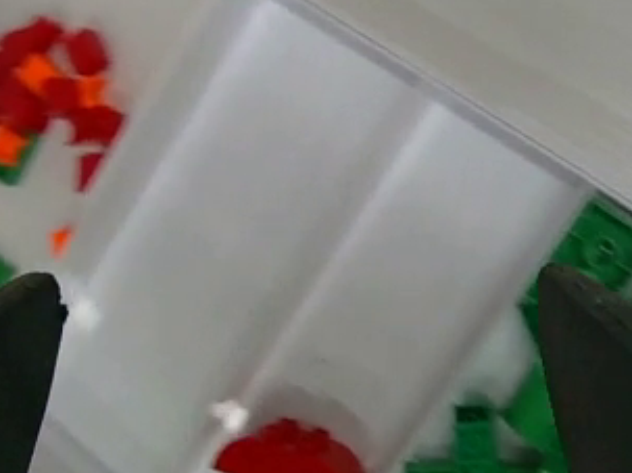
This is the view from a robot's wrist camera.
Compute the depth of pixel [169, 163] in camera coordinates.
approx. 41 cm
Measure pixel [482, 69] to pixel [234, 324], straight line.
approx. 17 cm
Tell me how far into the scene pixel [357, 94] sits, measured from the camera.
approx. 38 cm
